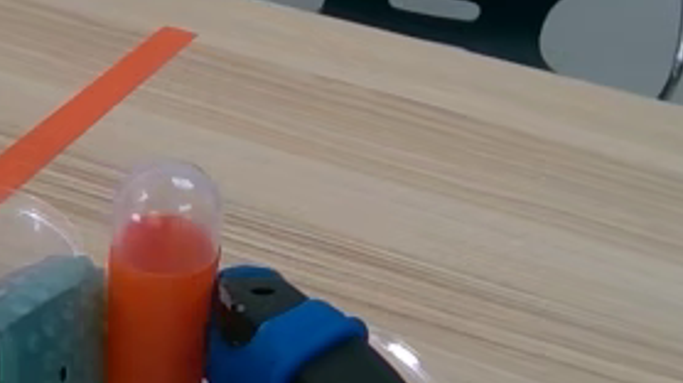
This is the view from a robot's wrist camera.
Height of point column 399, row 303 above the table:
0 inches
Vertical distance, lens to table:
9 inches
